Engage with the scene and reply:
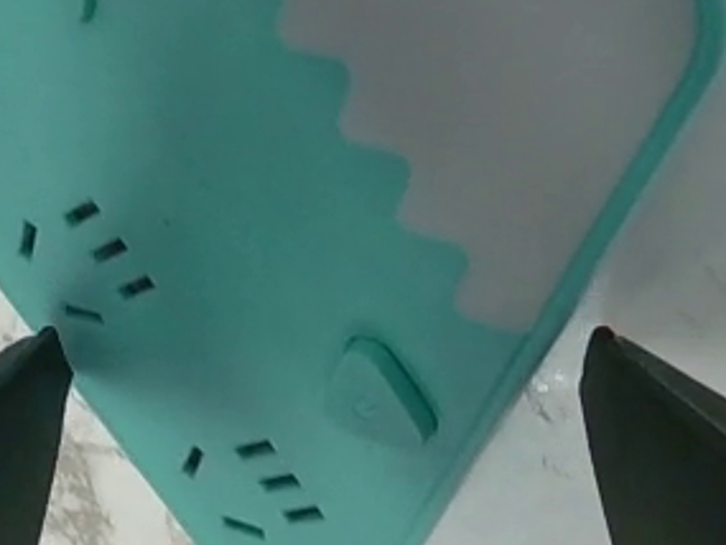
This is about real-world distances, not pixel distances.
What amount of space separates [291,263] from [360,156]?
1.9 cm

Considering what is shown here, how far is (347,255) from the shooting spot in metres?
0.116

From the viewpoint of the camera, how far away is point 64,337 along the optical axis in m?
0.151

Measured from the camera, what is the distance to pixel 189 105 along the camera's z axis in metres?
0.114

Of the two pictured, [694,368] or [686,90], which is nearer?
[686,90]

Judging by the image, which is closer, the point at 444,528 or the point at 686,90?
the point at 686,90

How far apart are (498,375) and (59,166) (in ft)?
0.206

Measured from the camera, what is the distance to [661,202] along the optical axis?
0.146 meters

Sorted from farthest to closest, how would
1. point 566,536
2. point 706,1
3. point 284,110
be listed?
point 566,536, point 284,110, point 706,1

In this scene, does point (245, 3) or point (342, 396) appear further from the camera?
point (342, 396)

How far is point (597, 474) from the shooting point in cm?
14.4

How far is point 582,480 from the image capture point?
0.173 meters

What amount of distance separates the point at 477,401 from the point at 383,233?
0.024m

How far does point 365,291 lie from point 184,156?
0.089 ft

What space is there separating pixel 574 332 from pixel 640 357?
0.028m

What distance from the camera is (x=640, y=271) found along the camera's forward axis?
15.2 centimetres

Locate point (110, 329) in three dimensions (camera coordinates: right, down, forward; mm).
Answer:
(-37, 8, 144)

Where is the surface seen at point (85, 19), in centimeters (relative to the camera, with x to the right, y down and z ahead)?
(-3.2, -2.9, 11.3)

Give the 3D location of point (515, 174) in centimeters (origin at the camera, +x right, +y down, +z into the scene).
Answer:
(1.5, -1.0, 10.0)

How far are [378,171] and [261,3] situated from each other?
0.071 feet

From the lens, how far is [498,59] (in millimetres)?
94

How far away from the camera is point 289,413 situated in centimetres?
13.7

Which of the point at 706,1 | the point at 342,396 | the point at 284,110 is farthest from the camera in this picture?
the point at 342,396
